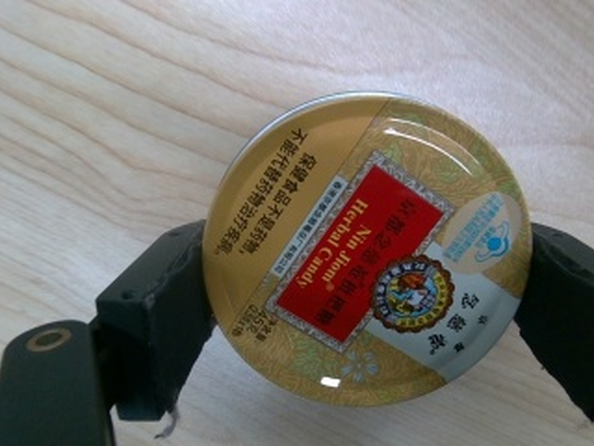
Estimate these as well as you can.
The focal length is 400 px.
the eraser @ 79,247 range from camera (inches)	No eraser in this image.
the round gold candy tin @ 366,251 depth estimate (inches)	3.1
